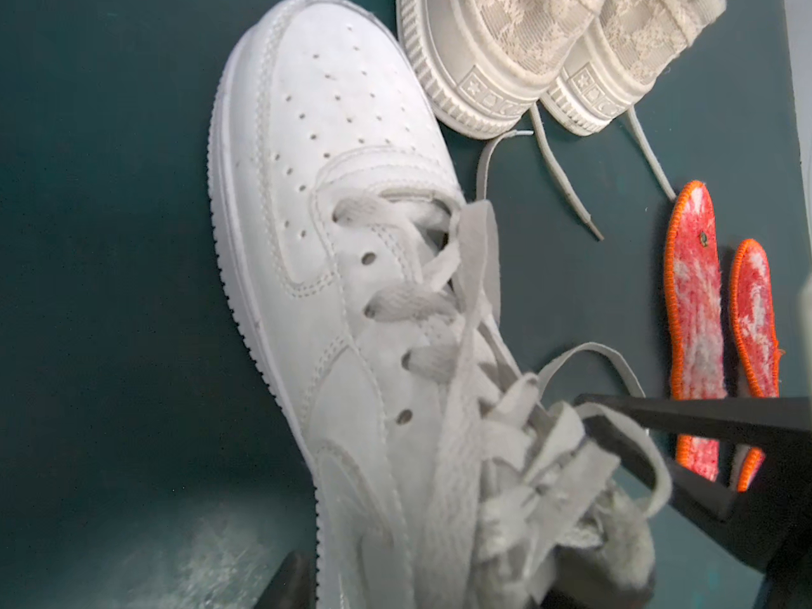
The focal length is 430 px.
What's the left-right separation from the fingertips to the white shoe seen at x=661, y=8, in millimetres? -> right by 128
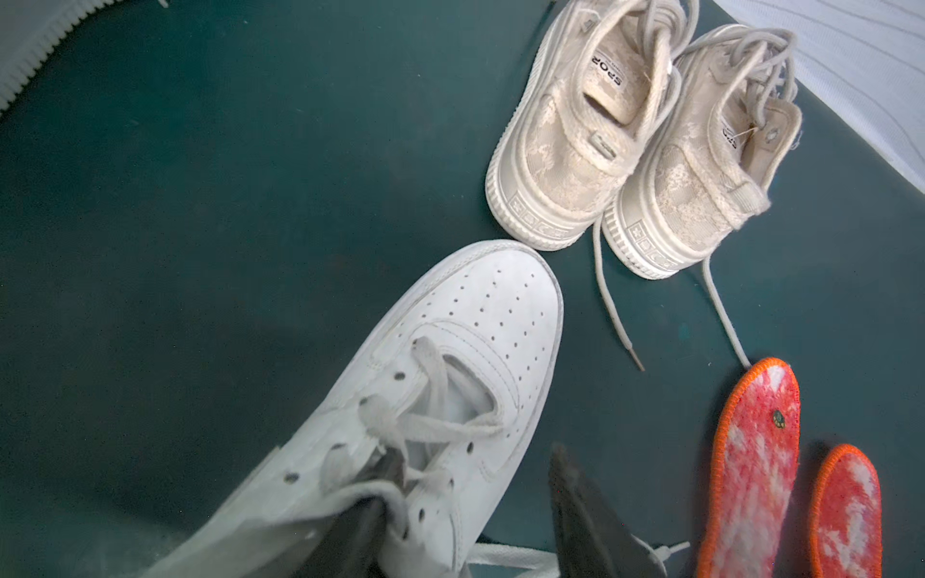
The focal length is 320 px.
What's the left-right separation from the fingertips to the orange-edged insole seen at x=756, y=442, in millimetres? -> right by 216
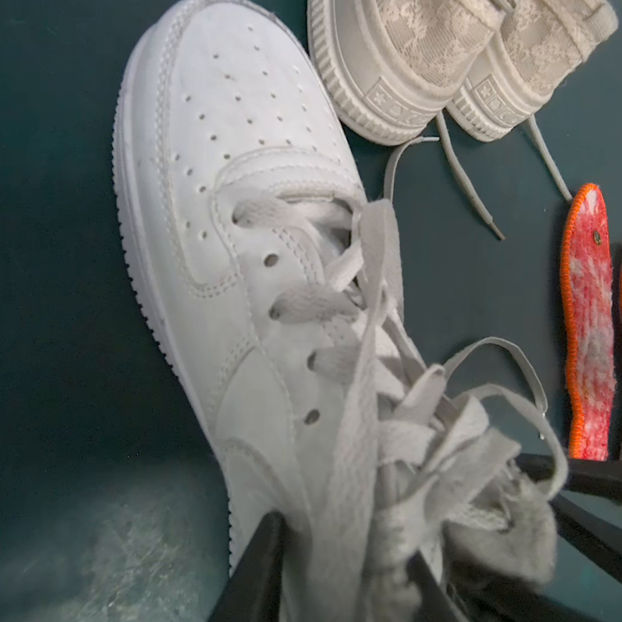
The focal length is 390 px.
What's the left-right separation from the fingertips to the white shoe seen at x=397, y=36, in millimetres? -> right by 28
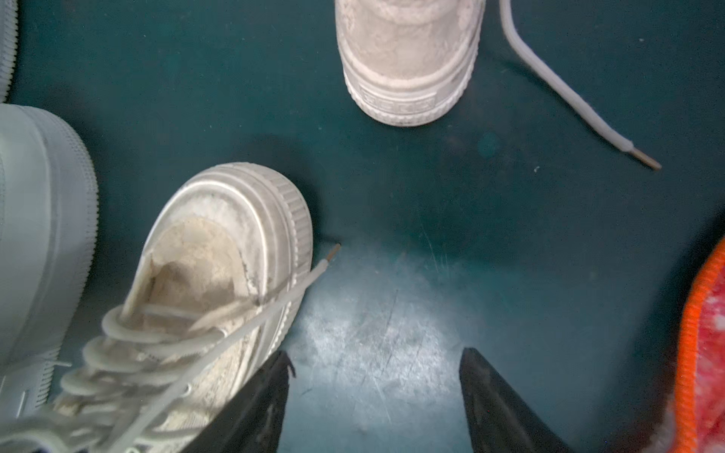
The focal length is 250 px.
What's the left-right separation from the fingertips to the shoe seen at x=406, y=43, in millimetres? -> right by 17
